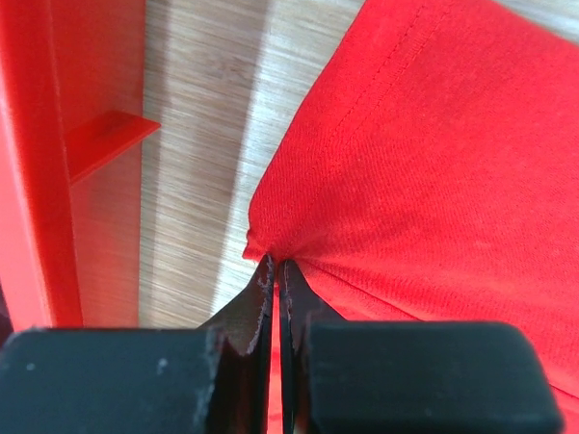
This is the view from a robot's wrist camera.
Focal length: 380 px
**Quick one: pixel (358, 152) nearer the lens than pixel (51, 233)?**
no

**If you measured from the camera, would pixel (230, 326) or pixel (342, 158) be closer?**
pixel (230, 326)

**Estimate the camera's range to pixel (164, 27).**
13 cm

